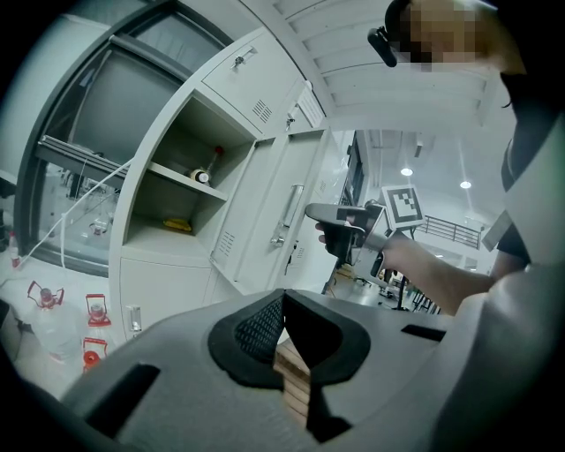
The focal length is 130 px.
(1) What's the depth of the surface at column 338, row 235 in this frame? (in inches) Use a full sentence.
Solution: The camera sees the surface at column 338, row 235 at a depth of 9.3in.
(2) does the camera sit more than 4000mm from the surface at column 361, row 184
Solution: yes
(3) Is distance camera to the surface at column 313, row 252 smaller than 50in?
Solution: yes
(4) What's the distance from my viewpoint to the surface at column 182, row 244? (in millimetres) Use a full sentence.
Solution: The surface at column 182, row 244 is at a depth of 386mm.
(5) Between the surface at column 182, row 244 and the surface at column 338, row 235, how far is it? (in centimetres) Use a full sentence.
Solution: Measured in 3D, the distance from the surface at column 338, row 235 to the surface at column 182, row 244 is 47.1cm.
